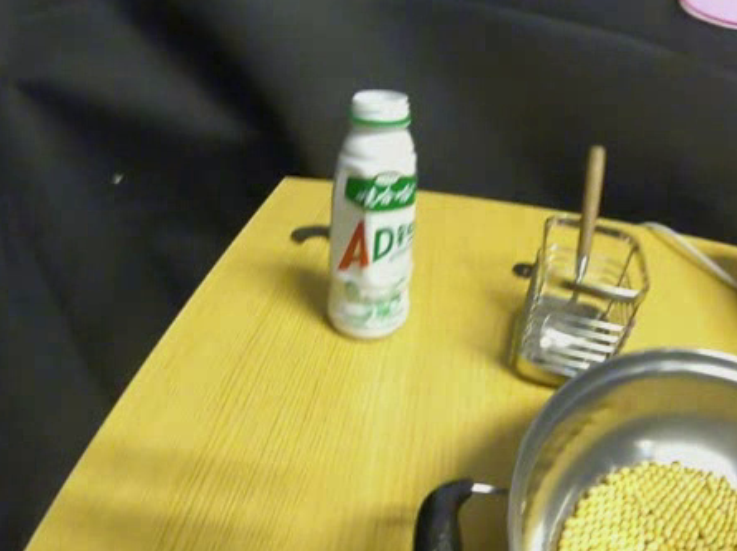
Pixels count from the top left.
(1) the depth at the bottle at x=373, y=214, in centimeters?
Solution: The camera is 33.2 centimeters from the bottle at x=373, y=214.
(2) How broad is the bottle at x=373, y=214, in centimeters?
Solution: That'd be about 5.4 centimeters.
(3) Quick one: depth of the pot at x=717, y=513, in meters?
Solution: That's 0.280 meters.
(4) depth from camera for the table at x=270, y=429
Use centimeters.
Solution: The depth is 33.4 centimeters.
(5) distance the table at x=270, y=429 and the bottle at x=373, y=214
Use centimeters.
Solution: Around 16.8 centimeters, point to point.
